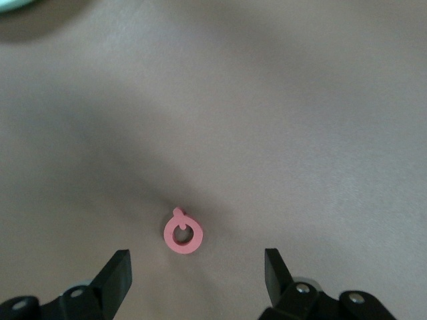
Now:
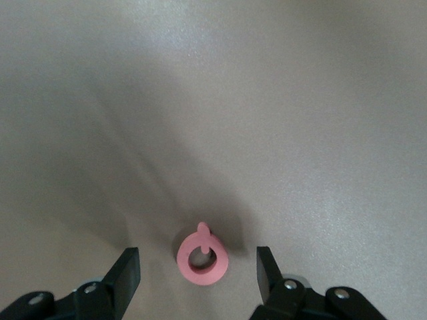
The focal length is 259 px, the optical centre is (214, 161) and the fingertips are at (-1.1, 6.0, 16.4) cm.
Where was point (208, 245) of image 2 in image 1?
[184, 223]
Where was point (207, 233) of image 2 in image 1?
[181, 214]
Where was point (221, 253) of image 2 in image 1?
[196, 227]
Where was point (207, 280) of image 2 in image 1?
[189, 249]
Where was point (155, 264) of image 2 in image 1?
[142, 242]
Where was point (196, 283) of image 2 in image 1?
[180, 253]
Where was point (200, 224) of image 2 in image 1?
[175, 208]
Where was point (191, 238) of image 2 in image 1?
[171, 220]
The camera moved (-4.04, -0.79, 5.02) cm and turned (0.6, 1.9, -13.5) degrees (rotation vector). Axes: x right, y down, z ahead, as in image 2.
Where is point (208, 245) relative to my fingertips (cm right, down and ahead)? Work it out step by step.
Same point in image 1: (184, 223)
Lens distortion: small
Without the rotation = (184, 223) rotated by (-0.6, -1.9, 13.5) degrees = (161, 216)
Parallax in x = 161 − 208 = -47 px
Pixels from centre = 161 − 214 = -53 px
Depth = (focal length × move right − pixels from centre × move ahead) ÷ parallax = (259 × (-4.04) − (-53) × 5.02) ÷ (-47) = (-1046.36 − (-266.06)) ÷ (-47) = -780.3 ÷ (-47) = 16.6 cm
Right of the camera = (x − centre x) × depth ÷ focal length = (208 − 214) × 16.6 ÷ 259 = -0.4 cm
Down from the camera = (y − centre y) × depth ÷ focal length = (245 − 161) × 16.6 ÷ 259 = 5.4 cm
Offset = (right, down, depth) − fingertips = (-0.4, 5.4, 16.6) − (-1.1, 6.0, 16.4) = (0.7, -0.6, 0.2) cm
Between the fingers? yes
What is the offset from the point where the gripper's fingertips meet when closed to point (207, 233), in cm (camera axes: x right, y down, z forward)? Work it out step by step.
Same point in image 1: (181, 214)
Lens distortion: small
Without the rotation = (181, 214) rotated by (-0.6, -1.9, 13.5) degrees = (160, 207)
Parallax in x = 160 − 207 = -47 px
Pixels from centre = 160 − 214 = -54 px
Depth = (focal length × move right − pixels from centre × move ahead) ÷ parallax = (259 × (-4.04) − (-54) × 5.02) ÷ (-47) = (-1046.36 − (-271.08)) ÷ (-47) = -775.28 ÷ (-47) = 16.5 cm
Right of the camera = (x − centre x) × depth ÷ focal length = (207 − 214) × 16.5 ÷ 259 = -0.4 cm
Down from the camera = (y − centre y) × depth ÷ focal length = (233 − 161) × 16.5 ÷ 259 = 4.6 cm
Offset = (right, down, depth) − fingertips = (-0.4, 4.6, 16.5) − (-1.1, 6.0, 16.4) = (0.7, -1.4, 0.1) cm
Between the fingers? maybe
